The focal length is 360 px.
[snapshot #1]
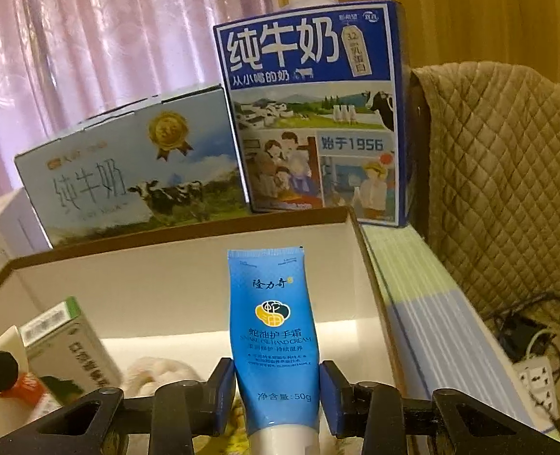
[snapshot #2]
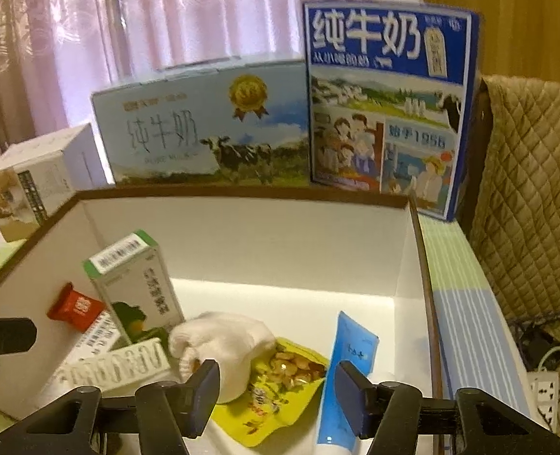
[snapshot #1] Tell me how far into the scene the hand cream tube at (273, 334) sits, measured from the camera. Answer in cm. 14.9 cm
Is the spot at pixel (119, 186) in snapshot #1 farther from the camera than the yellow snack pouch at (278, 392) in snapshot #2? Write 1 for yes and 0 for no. 1
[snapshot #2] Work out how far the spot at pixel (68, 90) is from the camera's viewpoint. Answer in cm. 131.4 cm
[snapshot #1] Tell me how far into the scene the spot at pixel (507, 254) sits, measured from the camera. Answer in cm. 58.6 cm
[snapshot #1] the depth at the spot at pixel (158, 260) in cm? 29.3 cm
